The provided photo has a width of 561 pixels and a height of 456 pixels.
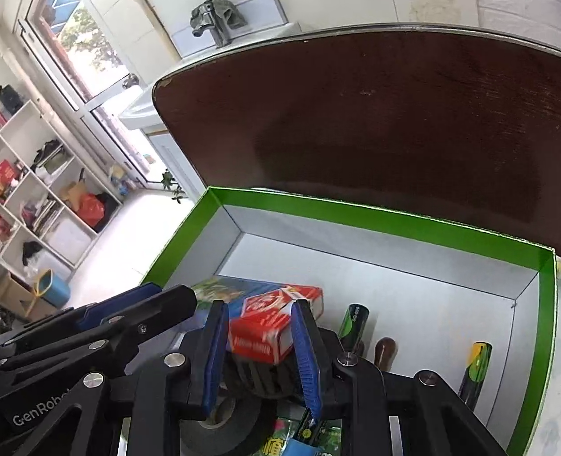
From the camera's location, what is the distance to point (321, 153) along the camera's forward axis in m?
0.188

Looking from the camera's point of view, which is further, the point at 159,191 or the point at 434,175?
the point at 159,191

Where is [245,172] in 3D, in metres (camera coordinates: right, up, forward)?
(-0.033, 0.052, 0.252)

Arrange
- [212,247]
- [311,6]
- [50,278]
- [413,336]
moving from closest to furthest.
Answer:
[413,336] → [212,247] → [311,6] → [50,278]

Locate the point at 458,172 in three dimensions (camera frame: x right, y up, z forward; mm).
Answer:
(109, 34, 139)

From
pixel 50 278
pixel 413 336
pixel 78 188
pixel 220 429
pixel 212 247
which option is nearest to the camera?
pixel 220 429

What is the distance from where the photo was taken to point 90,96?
49.40 inches

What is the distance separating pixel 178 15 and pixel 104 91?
2.642 feet

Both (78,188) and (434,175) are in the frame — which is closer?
(434,175)

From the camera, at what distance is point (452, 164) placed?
138 mm

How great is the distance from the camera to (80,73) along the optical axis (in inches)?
45.56

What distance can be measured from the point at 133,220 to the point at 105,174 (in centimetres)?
45.7

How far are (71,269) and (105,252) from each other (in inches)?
15.16

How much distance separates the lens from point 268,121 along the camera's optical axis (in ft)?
0.613

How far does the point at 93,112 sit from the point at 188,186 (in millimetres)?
1186

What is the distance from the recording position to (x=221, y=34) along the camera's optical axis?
22.49 inches

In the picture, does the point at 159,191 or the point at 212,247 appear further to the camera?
the point at 159,191

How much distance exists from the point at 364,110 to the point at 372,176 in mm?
51

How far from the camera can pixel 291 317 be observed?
0.358 feet

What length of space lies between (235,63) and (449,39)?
0.130m

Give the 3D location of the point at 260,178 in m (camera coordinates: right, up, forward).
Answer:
(-0.018, 0.045, 0.246)

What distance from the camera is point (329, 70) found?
13.3cm

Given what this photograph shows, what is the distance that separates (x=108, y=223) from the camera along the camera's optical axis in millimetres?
1768
